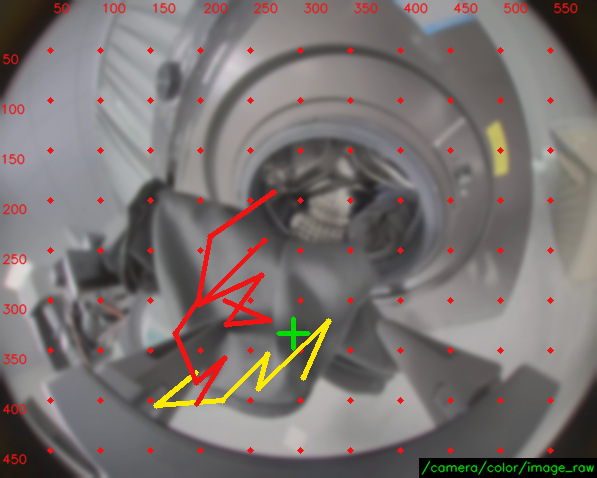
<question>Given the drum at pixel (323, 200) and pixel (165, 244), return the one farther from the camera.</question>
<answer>drum at pixel (323, 200)</answer>
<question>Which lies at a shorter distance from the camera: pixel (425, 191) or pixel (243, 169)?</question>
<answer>pixel (425, 191)</answer>
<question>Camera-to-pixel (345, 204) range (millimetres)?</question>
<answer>574</answer>
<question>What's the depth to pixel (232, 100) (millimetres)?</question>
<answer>147</answer>
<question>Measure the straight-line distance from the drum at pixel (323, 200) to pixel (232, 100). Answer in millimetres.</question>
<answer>467</answer>
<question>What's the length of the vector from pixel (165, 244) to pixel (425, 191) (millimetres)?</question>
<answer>244</answer>
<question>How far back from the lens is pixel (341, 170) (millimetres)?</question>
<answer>450</answer>
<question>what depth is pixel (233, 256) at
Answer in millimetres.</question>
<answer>92</answer>
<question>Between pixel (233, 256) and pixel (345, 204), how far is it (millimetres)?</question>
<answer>541</answer>
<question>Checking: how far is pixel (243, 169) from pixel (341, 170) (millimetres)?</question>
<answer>328</answer>
